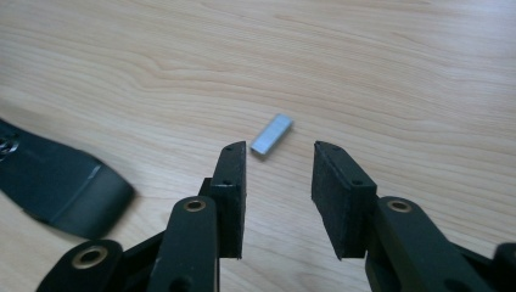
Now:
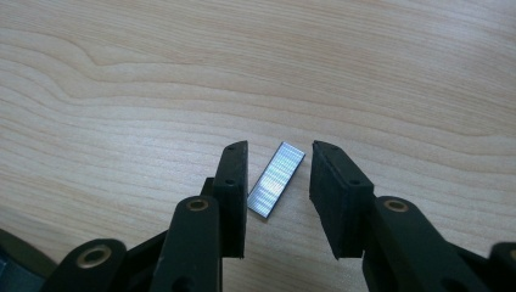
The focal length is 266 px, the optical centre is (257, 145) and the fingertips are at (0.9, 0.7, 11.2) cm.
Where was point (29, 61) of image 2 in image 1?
[120, 66]
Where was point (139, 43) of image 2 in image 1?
[191, 58]
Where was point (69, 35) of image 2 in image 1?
[147, 53]
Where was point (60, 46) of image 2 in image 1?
[140, 59]
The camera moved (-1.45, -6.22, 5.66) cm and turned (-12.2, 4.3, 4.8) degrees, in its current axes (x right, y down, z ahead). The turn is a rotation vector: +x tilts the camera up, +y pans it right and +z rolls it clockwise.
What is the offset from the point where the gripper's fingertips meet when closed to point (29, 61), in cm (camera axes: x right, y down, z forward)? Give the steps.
Match in image 1: (120, 66)
Lens distortion: small
Without the rotation = (120, 66) rotated by (12.2, -4.3, -4.8) degrees = (70, 9)
Shift in y = 9 - 61 = -52 px
Pixels from centre = 9 - 145 = -136 px
Depth = (focal length * move down - pixels from centre * move ahead) / shift = (266 * (-6.22) - (-136) * 5.66) / (-52) = (-1654.52 - (-769.76)) / (-52) = -884.76 / (-52) = 17.0 cm
Right of the camera ~ -14.8 cm
Down from the camera ~ -5.4 cm
From the fingertips = (right, down, depth) - fingertips = (-14.8, -5.4, 17.0) - (0.9, 0.7, 11.2) = (-15.7, -6.1, 5.8) cm
Would closing now pinch that exact spot? no
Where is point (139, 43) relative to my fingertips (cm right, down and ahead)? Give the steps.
Match in image 1: (191, 58)
Lens distortion: small
Without the rotation = (191, 58) rotated by (12.2, -4.3, -4.8) degrees = (151, -6)
Shift in y = -6 - 43 = -49 px
Pixels from centre = -6 - 145 = -151 px
Depth = (focal length * move down - pixels from centre * move ahead) / shift = (266 * (-6.22) - (-151) * 5.66) / (-49) = (-1654.52 - (-854.66)) / (-49) = -799.86 / (-49) = 16.3 cm
Right of the camera = (x - centre x) * depth / focal length = (139 - 257) * 16.3 / 266 = -7.2 cm
Down from the camera = (y - centre y) * depth / focal length = (43 - 145) * 16.3 / 266 = -6.3 cm
From the fingertips = (right, down, depth) - fingertips = (-7.2, -6.3, 16.3) - (0.9, 0.7, 11.2) = (-8.1, -7.0, 5.1) cm
Would closing now pinch that exact spot? no
